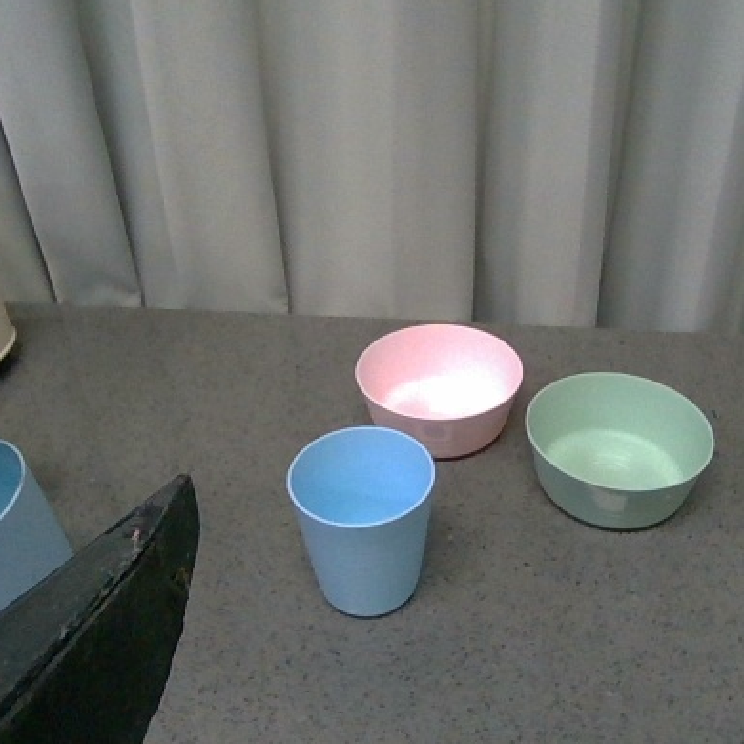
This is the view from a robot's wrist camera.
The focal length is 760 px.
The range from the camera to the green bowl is 53.6 cm.
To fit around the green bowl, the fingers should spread 11.6 cm.
